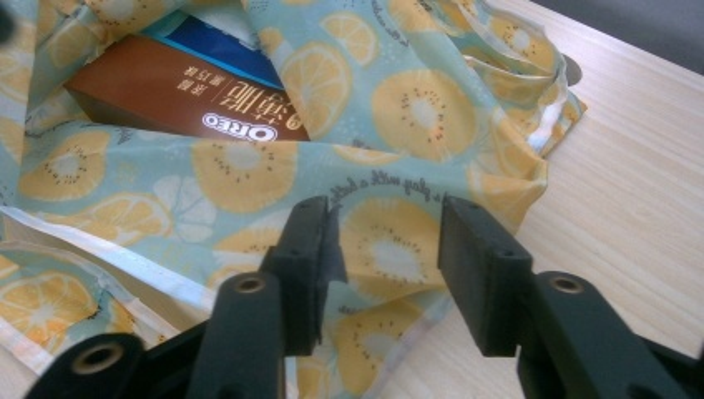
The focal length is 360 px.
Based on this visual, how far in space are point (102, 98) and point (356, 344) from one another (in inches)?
7.31

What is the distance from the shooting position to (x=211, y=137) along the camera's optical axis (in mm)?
183

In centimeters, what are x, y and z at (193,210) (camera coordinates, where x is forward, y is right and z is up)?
(15.4, -6.8, -0.5)

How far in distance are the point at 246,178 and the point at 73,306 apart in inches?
4.53

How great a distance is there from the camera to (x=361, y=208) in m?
0.14

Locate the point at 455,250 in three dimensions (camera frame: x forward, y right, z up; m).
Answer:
(0.091, 0.026, -0.013)

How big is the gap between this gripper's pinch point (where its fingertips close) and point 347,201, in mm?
33

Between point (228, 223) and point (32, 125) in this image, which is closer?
point (228, 223)

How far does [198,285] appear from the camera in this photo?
0.13 m

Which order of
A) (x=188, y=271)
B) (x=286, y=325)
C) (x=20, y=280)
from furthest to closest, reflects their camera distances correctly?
(x=20, y=280) > (x=188, y=271) > (x=286, y=325)

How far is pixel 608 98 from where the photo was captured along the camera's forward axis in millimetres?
281

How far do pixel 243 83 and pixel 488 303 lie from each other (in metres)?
0.18

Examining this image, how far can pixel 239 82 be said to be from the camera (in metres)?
0.20

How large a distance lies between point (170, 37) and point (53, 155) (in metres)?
0.10

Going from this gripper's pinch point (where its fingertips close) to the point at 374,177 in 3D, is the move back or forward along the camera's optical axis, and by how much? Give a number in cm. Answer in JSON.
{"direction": "forward", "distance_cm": 2.8}

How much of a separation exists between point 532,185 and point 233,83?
0.16 meters

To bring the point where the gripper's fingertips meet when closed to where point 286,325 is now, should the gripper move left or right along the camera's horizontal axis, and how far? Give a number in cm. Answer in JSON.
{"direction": "left", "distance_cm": 2.2}

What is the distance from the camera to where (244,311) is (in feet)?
0.20

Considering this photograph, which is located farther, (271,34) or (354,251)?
(271,34)

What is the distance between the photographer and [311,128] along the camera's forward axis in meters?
0.17

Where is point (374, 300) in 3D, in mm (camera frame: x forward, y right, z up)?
(133, 8, -37)

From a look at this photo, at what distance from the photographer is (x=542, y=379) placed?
62mm

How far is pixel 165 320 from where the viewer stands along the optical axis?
169 millimetres

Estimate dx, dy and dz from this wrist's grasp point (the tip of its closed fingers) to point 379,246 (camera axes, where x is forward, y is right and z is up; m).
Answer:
(0.026, 0.002, -0.012)

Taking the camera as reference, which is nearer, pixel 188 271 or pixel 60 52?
pixel 188 271

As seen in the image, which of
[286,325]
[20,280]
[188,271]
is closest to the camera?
[286,325]

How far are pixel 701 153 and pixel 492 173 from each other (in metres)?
0.22
